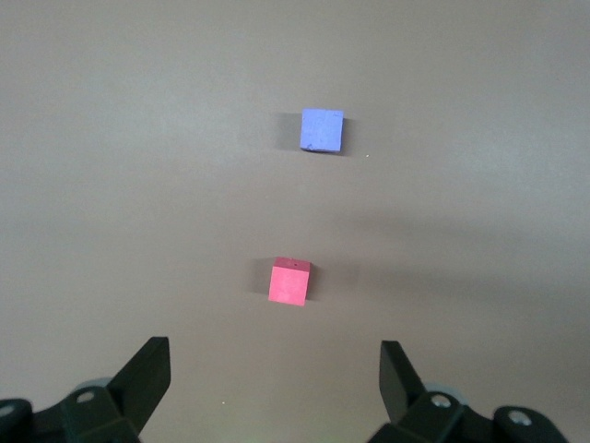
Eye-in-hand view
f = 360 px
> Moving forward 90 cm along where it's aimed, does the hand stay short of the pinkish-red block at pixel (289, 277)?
no
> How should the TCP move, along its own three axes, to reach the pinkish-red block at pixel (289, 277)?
left by 0.3 cm / down by 5.7 cm / forward by 41.0 cm
